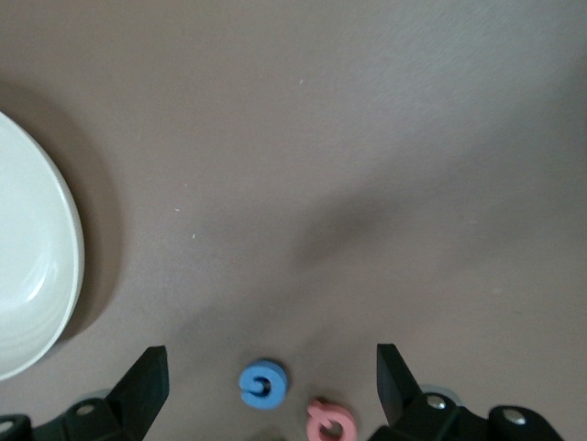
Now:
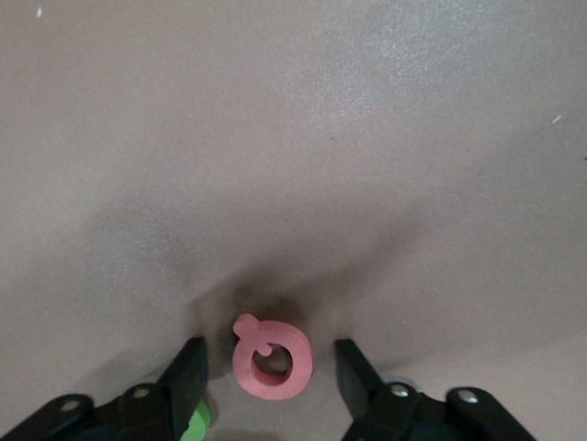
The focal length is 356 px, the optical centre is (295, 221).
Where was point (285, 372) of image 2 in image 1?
[340, 436]
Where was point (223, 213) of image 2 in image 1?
[298, 342]
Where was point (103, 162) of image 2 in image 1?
[227, 313]
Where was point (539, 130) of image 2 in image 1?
[488, 294]
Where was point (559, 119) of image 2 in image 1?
[499, 289]
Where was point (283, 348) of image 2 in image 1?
[338, 423]
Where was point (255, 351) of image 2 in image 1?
[321, 424]
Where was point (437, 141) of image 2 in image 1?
[426, 302]
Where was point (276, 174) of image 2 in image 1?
[330, 320]
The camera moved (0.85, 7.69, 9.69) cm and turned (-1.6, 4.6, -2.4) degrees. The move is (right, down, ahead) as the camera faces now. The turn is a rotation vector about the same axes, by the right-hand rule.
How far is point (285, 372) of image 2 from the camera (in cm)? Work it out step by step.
Match in image 1: (340, 436)
Lens distortion: small
Corrected for the turn = (340, 436) rotated by (1.6, -4.6, 2.4) degrees = (302, 423)
Disparity in y = 423 - 372 = 51 px
Pixels from centre = 423 - 221 = 202 px
Depth = (focal length * move down - pixels from centre * move ahead) / disparity = (356 * 7.69 - 202 * 9.69) / 51 = (2737.64 - 1957.38) / 51 = 780.26 / 51 = 15.3 cm
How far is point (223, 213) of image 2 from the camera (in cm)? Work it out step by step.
Match in image 1: (298, 342)
Lens distortion: small
Corrected for the turn = (298, 342) rotated by (1.6, -4.6, 2.4) degrees = (265, 331)
Disparity in y = 331 - 213 = 118 px
Pixels from centre = 331 - 221 = 110 px
Depth = (focal length * move down - pixels from centre * move ahead) / disparity = (356 * 7.69 - 110 * 9.69) / 118 = (2737.64 - 1065.9) / 118 = 1671.74 / 118 = 14.2 cm
